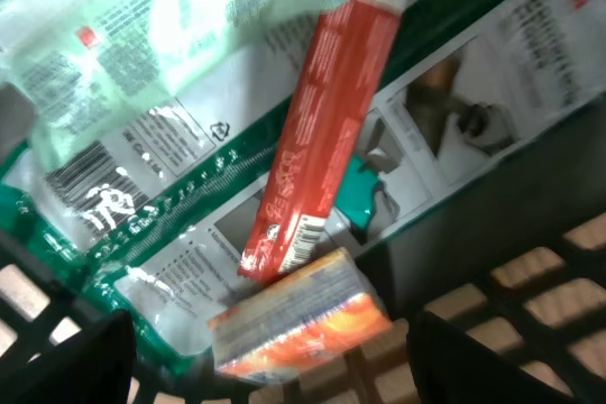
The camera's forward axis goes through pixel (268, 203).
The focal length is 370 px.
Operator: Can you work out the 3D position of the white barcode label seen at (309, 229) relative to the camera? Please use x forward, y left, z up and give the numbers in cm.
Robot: (15.7, -1.7, -1.2)
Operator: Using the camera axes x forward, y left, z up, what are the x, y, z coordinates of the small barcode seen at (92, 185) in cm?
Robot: (15.9, 7.7, 0.7)
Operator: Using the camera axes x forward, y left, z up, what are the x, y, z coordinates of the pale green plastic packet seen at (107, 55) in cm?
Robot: (12.9, 5.8, 5.2)
